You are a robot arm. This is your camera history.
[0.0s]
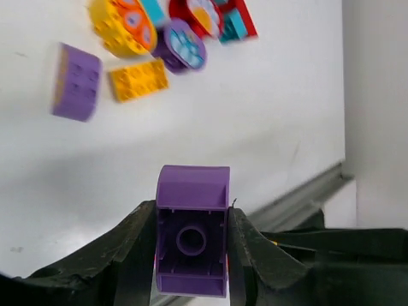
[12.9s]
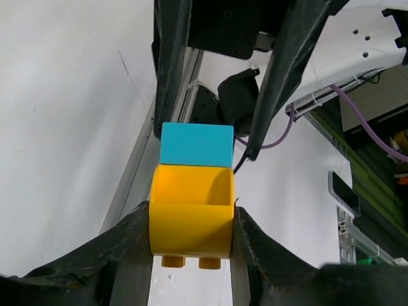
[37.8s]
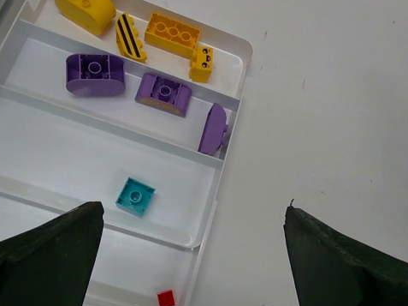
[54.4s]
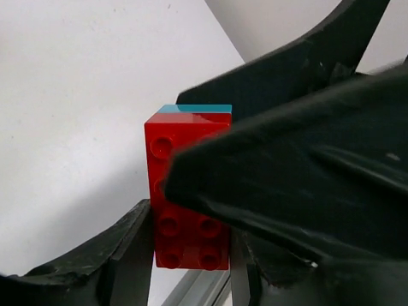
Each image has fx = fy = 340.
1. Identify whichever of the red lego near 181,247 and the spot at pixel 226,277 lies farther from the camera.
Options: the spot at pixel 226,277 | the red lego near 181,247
the spot at pixel 226,277
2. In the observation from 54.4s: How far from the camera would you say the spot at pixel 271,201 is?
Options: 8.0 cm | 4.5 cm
8.0 cm
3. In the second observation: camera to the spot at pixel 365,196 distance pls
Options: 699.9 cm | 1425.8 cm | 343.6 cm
343.6 cm
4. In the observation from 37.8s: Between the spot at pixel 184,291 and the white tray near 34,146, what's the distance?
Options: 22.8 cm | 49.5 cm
22.8 cm
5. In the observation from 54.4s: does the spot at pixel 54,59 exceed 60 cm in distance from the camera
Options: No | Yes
No
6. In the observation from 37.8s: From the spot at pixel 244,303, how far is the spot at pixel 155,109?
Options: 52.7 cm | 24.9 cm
24.9 cm
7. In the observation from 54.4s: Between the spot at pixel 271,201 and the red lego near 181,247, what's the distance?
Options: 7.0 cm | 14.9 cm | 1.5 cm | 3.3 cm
7.0 cm
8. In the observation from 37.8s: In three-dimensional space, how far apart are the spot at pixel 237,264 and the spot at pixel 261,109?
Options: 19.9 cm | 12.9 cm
19.9 cm
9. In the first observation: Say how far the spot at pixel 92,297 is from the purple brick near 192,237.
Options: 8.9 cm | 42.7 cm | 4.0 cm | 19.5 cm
8.9 cm
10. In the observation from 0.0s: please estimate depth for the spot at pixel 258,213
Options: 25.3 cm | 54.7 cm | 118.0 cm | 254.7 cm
54.7 cm
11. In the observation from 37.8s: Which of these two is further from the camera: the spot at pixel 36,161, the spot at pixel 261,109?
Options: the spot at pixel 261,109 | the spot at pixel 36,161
the spot at pixel 261,109
